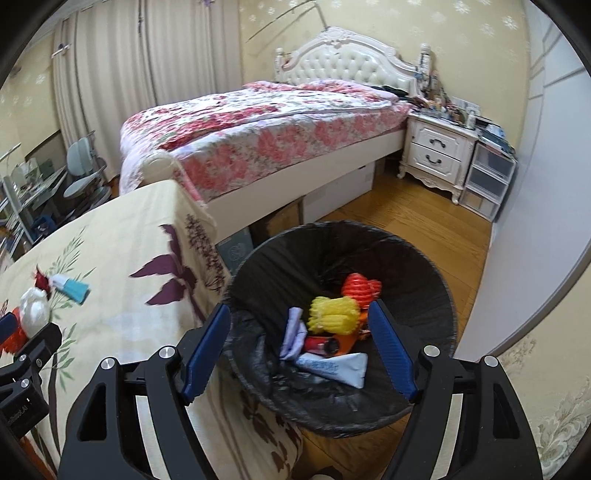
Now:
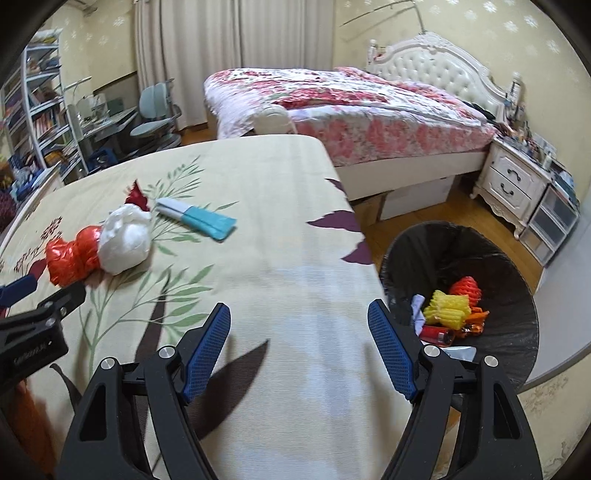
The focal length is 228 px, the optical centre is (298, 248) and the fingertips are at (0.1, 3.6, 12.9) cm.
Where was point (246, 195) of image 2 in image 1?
[101, 260]
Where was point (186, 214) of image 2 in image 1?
[65, 287]
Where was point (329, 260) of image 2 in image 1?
[137, 305]
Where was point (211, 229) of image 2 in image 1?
[76, 295]
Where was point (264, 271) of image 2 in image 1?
[99, 323]
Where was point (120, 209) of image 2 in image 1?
[26, 293]
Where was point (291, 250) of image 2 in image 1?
[116, 302]
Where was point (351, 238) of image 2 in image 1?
[159, 281]
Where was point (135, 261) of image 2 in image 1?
[39, 328]
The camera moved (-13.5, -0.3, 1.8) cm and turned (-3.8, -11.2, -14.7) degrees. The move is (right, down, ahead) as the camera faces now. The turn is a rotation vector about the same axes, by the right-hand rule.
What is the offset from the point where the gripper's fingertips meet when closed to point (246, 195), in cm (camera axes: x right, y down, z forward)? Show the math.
Match in image 1: (101, 260)
Lens distortion: too large to triangulate
Depth by eye ≈ 21.4 cm
Right of the camera ≈ -5.1 cm
Down from the camera ≈ -5.1 cm
From the fingertips = (right, down, depth) − fingertips = (-5.1, -5.1, 21.4) − (0.1, 3.6, 12.9) = (-5.2, -8.7, 8.5) cm
Would the fingertips close on that exact spot? no
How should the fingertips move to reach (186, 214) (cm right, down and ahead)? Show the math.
Match in image 1: (65, 287)
Lens distortion: too large to triangulate
Depth by eye ≈ 18.0 cm
Right of the camera ≈ -9.8 cm
Down from the camera ≈ -3.0 cm
From the fingertips = (right, down, depth) − fingertips = (-9.8, -3.0, 18.0) − (0.1, 3.6, 12.9) = (-9.9, -6.6, 5.1) cm
Would the fingertips close on that exact spot? no
